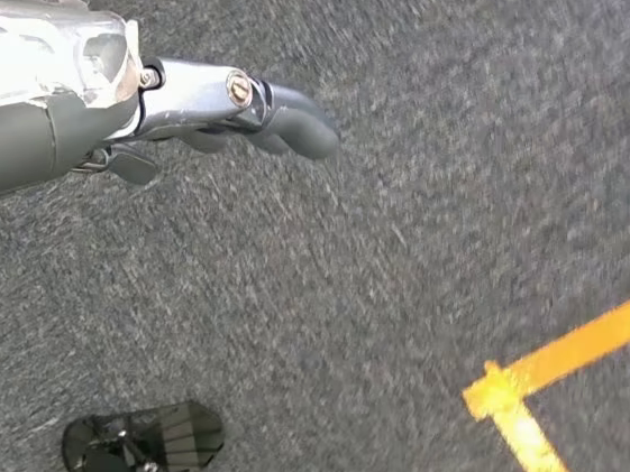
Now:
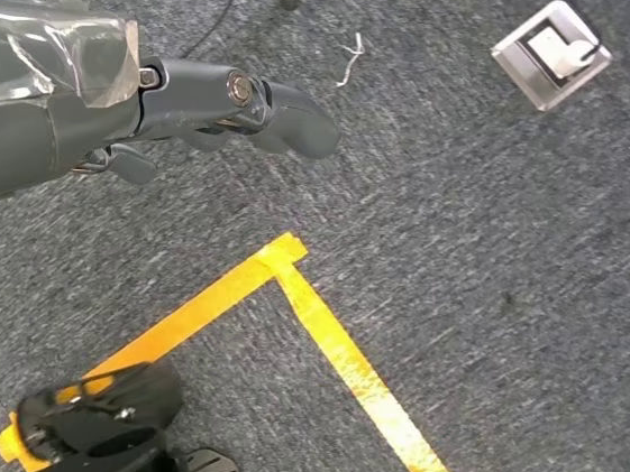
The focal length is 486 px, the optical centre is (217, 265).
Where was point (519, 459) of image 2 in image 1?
out of view
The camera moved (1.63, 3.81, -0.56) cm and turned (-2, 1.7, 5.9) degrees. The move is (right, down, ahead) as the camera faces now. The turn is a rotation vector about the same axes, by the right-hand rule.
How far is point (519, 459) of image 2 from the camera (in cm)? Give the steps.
Same point in image 1: out of view, so can't triangulate
Depth by eye ≈ 43.8 cm
